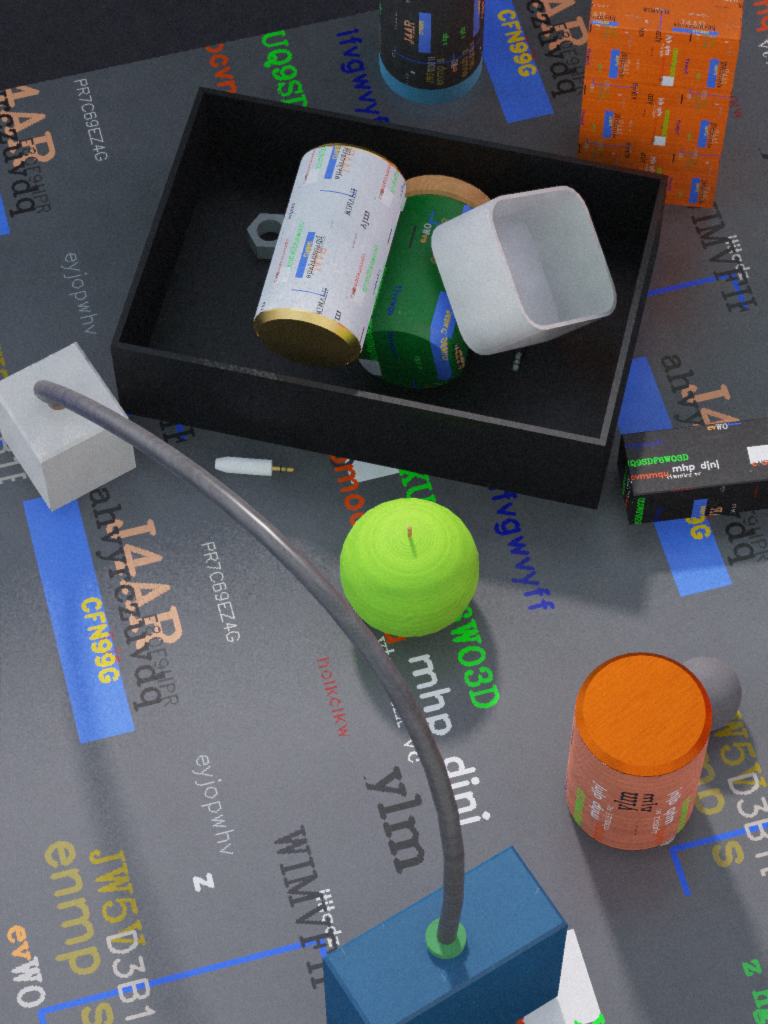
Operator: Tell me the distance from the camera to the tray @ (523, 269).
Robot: ~5.7 ft
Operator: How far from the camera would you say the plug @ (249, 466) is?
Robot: ~5.6 ft
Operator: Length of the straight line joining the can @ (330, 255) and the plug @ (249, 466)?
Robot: ~0.5 ft
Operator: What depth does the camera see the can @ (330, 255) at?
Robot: ~5.4 ft
